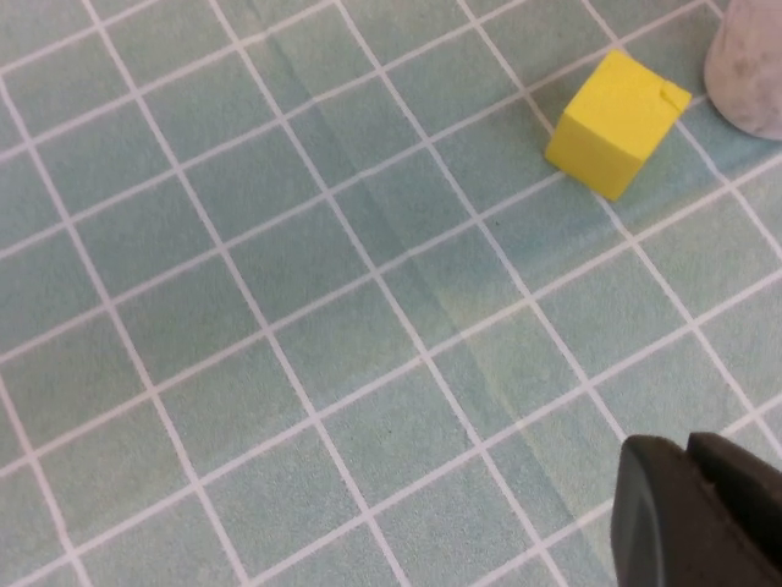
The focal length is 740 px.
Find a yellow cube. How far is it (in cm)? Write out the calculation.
Location: (615, 119)
Opposite edges: (575, 95), (652, 152)
Span in the image = √((652 − 575)² + (152 − 95)²) = 96 px
Physical span ≈ 3.5 cm
Depth = focal length × physical span ÷ span in the image = 740 × 3.5 ÷ 96 = 27.0 cm
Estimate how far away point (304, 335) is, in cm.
28.7
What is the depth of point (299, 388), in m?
0.281
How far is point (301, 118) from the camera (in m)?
0.316
